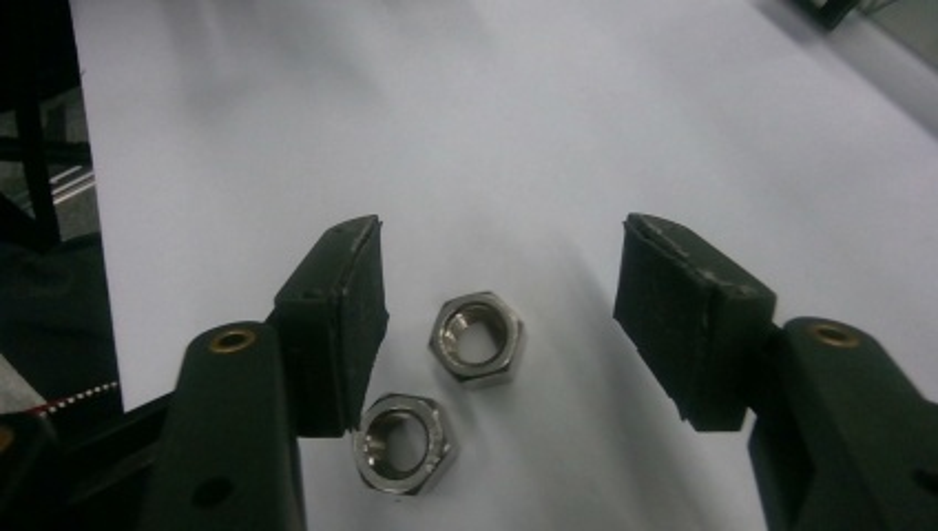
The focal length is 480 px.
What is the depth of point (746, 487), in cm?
10.2
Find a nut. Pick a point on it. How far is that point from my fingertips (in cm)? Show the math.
Where the fingertips would meet: pixel (506, 293), depth ≈ 11.2 cm
Nut: pixel (394, 408), depth ≈ 10.8 cm
Ahead = object depth - fingertip depth = 10.8 - 11.2 = -0.4 cm
Right of the fingertips ≈ -2.5 cm
Down from the fingertips ≈ 2.6 cm
Distance = √(ahead² + right² + down²) = √((-0.4)² + (-2.5)² + 2.6²) = 3.6 cm
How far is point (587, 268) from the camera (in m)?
0.127
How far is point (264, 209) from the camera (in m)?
0.154
